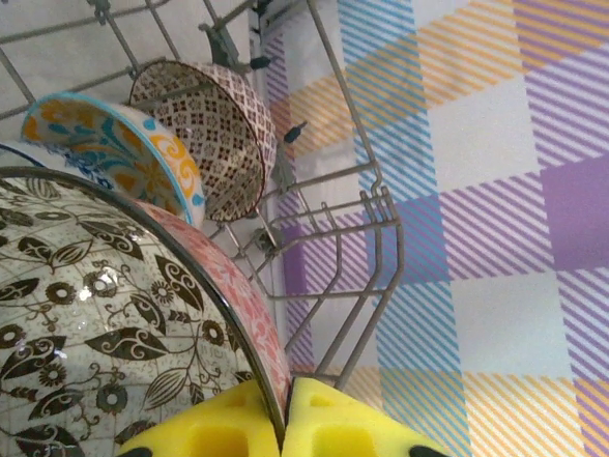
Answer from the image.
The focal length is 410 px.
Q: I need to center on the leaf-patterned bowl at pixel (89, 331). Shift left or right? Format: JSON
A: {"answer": "left"}
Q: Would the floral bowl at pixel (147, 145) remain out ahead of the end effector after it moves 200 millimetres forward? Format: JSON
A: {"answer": false}
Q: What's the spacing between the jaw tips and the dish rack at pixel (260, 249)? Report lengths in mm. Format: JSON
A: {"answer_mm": 348}
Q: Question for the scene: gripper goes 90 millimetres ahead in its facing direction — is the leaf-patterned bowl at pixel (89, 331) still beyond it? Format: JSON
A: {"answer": false}
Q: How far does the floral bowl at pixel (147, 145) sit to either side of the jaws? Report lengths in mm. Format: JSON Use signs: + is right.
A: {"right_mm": -61}
